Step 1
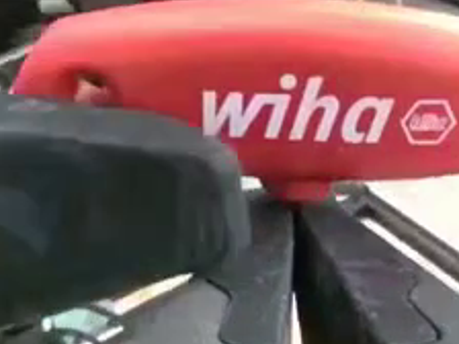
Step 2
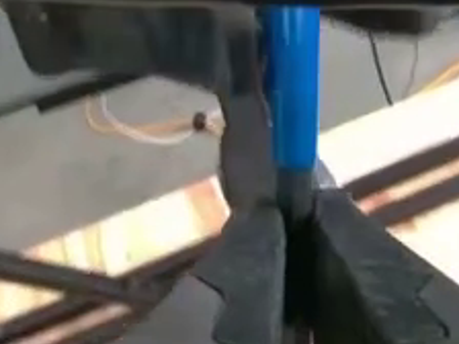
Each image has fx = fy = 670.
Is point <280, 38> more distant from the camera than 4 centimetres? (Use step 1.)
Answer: yes
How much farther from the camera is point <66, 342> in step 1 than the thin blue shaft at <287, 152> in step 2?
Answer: 46.7 centimetres
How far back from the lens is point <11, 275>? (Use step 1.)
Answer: 8.9 centimetres
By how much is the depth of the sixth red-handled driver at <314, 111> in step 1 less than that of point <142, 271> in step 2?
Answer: 67.1 centimetres
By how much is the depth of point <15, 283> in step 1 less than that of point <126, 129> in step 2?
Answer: 232.6 centimetres
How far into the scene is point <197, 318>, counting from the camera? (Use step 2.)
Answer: 6.6 centimetres
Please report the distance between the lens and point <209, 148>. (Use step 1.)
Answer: 7.8 centimetres
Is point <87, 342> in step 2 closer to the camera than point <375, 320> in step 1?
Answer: no
